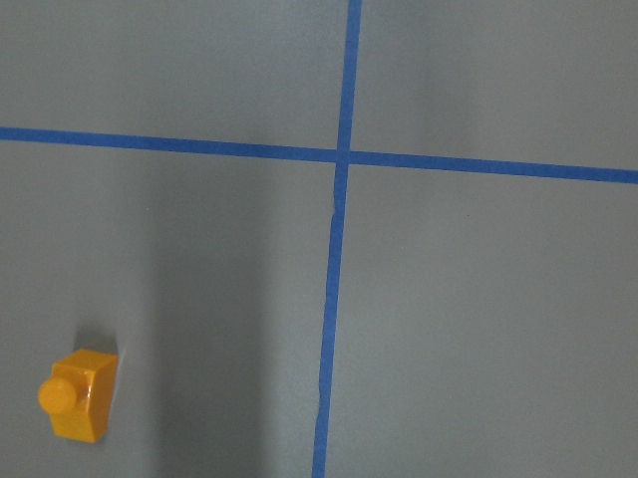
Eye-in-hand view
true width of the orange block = 5cm
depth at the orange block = 32cm
